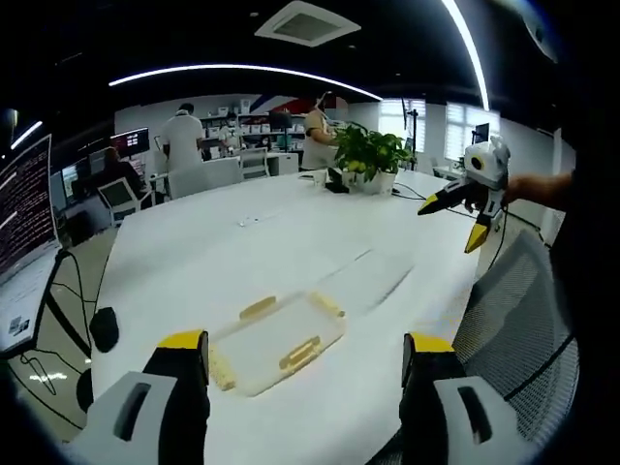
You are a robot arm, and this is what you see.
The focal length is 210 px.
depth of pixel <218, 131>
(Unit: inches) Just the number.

185

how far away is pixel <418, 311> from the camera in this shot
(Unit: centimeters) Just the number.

28

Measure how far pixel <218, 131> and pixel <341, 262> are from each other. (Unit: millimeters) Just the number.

5800

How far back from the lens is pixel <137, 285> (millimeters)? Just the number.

322

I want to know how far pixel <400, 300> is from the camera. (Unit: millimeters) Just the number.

311

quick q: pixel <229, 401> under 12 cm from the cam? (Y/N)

N

